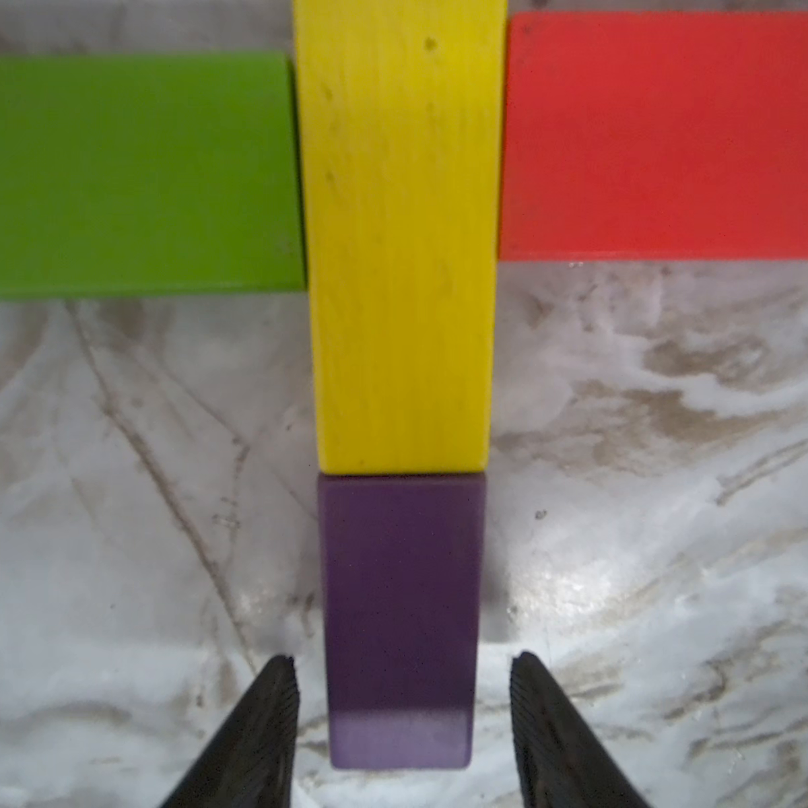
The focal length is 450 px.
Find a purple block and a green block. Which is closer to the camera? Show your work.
Purple block: at (402, 616), depth ≈ 8.4 cm
Green block: at (83, 174), depth ≈ 6.4 cm
Compare the depths: 6.4 < 8.4
Closer to the camera: green block
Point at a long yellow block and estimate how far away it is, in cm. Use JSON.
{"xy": [402, 236], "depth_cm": 6.7}
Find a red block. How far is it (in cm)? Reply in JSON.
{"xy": [705, 132], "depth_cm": 6.4}
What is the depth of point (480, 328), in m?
0.07
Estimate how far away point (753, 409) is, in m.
0.09
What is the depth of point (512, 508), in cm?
9.5
